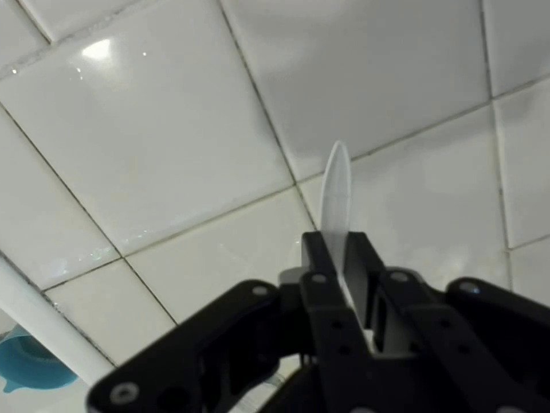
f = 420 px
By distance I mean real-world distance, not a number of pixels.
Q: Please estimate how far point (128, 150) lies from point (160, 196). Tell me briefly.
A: I'd say 3.1 centimetres.
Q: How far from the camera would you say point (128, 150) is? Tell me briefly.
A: Point (128, 150) sits about 21.2 centimetres away.
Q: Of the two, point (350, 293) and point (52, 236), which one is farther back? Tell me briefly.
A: Point (52, 236), by depth.
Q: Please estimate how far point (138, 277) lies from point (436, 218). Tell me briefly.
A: Straight line: 18.9 centimetres.
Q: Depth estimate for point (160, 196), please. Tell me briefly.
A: I'd say 22.9 centimetres.
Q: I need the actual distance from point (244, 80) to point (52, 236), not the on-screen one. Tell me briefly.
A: Just about 13.8 centimetres.
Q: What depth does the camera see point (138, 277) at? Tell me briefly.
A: Around 25.8 centimetres.
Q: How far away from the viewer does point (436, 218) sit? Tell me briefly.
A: About 26.4 centimetres.
